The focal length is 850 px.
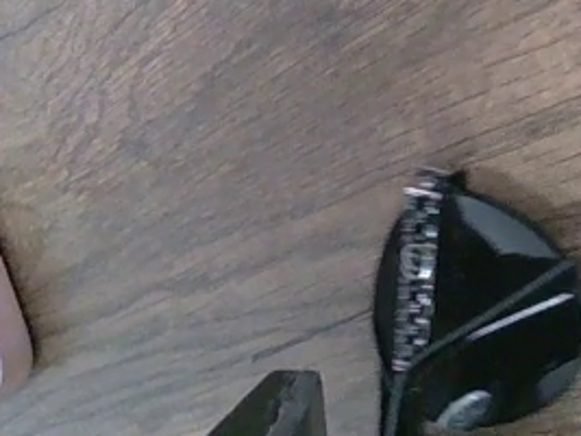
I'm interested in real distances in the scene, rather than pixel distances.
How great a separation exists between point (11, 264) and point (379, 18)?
0.690ft

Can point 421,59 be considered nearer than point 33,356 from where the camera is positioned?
Yes

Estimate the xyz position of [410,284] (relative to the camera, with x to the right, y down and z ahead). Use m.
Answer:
(0.027, 0.015, 0.193)

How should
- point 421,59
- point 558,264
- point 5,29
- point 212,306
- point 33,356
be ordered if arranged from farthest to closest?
point 33,356 → point 5,29 → point 212,306 → point 421,59 → point 558,264

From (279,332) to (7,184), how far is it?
5.68 inches

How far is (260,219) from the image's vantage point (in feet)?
0.83

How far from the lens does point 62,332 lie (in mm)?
343

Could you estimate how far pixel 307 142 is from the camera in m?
0.23

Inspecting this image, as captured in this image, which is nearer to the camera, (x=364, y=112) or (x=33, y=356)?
(x=364, y=112)

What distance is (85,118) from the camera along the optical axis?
0.987ft

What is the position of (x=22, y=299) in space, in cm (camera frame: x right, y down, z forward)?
(-10.2, 3.0, 35.8)

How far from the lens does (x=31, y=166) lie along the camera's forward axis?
1.088 feet

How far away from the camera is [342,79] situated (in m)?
0.22

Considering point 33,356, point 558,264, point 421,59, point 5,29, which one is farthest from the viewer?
point 33,356

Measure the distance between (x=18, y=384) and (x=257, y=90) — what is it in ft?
0.60

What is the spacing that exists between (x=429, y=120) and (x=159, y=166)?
0.350 ft

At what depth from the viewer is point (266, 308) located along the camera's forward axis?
0.26 m

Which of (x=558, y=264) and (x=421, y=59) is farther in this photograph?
(x=421, y=59)

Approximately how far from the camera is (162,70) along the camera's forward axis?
0.878 ft

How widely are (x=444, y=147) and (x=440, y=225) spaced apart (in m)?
0.02

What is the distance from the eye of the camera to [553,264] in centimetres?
17.9

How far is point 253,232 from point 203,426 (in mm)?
76

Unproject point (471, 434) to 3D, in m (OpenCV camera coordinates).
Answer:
(0.046, 0.054, 0.217)
